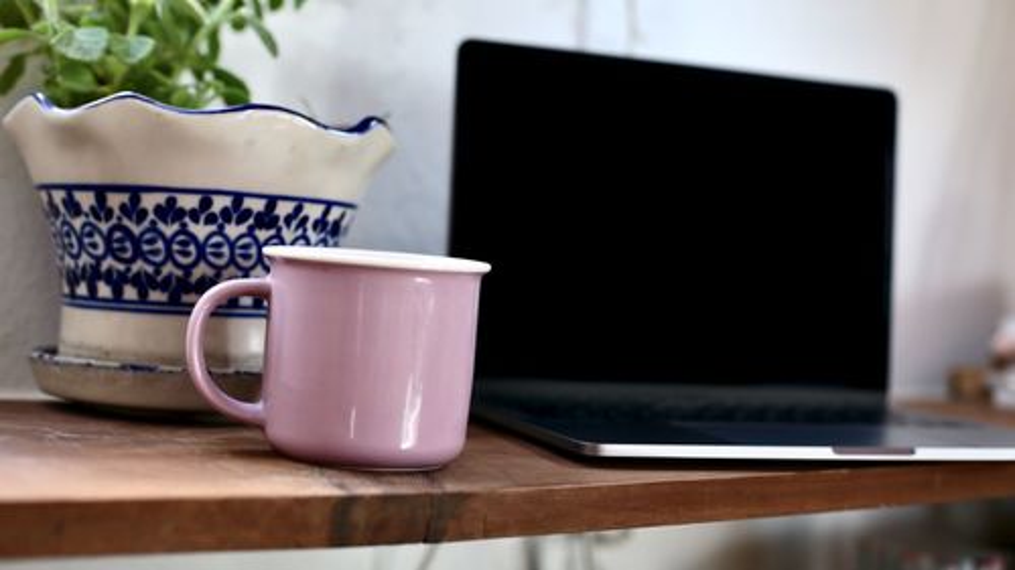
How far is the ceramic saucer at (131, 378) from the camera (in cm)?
54.5
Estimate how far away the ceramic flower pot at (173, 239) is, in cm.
54.5
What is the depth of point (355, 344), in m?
0.458
